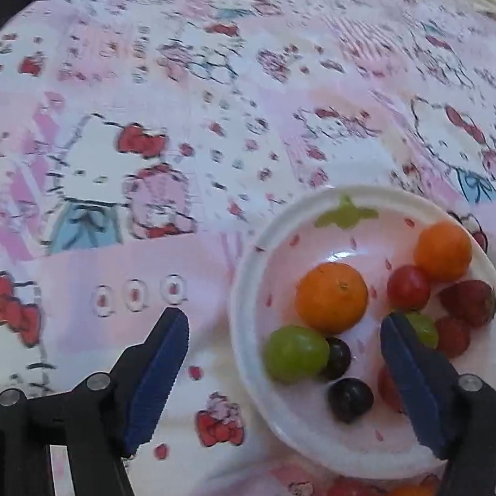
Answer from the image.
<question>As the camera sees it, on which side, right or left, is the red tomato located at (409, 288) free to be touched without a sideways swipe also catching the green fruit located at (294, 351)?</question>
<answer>Right.</answer>
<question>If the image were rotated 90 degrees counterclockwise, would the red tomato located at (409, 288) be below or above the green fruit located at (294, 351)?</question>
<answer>Above.</answer>
